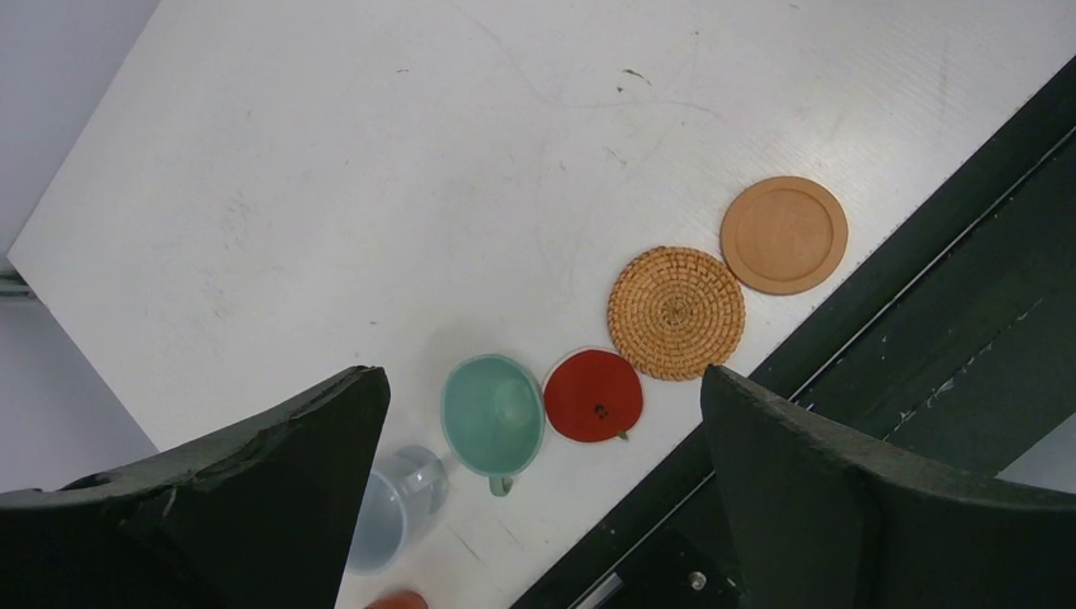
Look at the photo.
The real-world width of the red coaster at pixel (591, 386) is close to 83 mm.
The real width of the tan round coaster at pixel (678, 297) is roughly 106 mm.
Side to side, the width of the mint green cup is about 94 mm.
